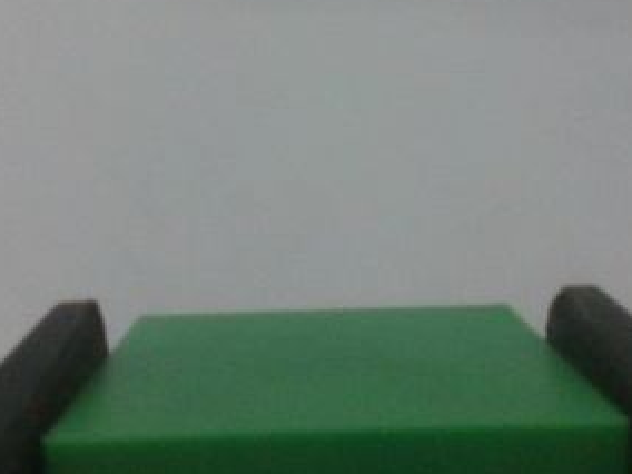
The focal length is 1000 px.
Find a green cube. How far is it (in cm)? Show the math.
Pixel: (339, 415)
Opposite edges: (67, 411), (619, 411)
Size in the image = 619 - 67 = 552 px
Real size ≈ 5.4 cm
Distance = focal length * real size / size in the image = 1000 * 5.4 / 552 = 9.8 cm
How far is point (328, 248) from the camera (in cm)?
26.4
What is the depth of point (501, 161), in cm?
26.9
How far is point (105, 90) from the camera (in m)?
0.264
